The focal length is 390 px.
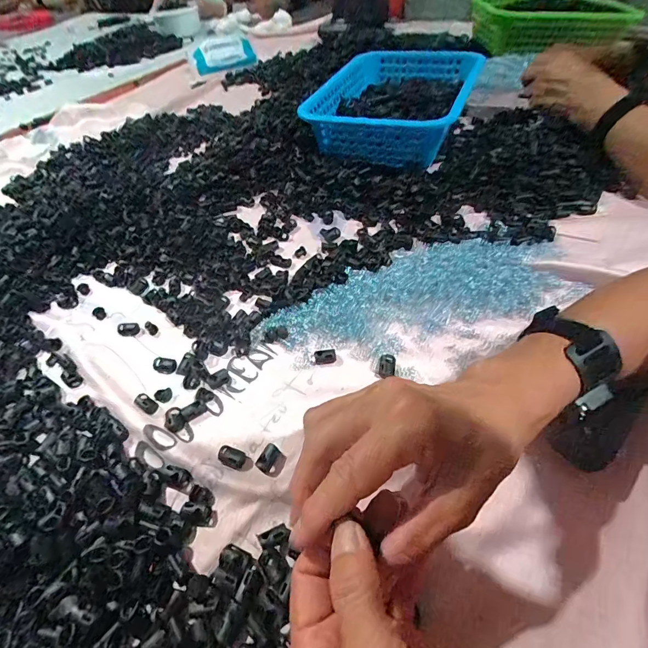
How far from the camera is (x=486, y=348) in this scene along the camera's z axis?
35.2 cm

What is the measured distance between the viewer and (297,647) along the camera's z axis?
7.08 inches

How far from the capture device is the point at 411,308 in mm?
383

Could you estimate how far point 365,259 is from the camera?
432 millimetres

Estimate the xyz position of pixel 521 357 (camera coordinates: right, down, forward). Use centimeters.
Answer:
(13.1, 2.2, 25.4)

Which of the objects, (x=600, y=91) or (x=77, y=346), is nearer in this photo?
(x=77, y=346)

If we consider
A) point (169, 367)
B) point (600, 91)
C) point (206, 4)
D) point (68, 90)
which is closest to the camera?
point (169, 367)

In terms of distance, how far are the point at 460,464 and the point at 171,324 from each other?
12.51 inches

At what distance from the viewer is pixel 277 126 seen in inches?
23.11

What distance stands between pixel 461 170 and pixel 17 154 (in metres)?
0.777

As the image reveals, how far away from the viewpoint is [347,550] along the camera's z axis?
7.12 inches

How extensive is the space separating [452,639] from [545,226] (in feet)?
1.333

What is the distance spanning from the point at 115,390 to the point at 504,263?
1.310 feet

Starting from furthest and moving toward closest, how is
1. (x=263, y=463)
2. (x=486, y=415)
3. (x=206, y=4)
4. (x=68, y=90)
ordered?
(x=206, y=4) > (x=68, y=90) > (x=263, y=463) > (x=486, y=415)

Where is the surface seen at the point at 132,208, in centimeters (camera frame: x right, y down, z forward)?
(-25.6, -15.5, 51.5)

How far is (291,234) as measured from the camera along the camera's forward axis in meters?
0.488

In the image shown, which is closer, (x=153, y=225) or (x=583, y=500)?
(x=583, y=500)

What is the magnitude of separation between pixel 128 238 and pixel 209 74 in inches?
25.35

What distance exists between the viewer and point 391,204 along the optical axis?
49.5cm

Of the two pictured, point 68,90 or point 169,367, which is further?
point 68,90

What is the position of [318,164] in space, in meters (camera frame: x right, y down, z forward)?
(-0.007, -0.224, 0.542)

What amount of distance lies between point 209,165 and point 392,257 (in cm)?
31.6

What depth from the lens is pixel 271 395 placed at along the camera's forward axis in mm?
340
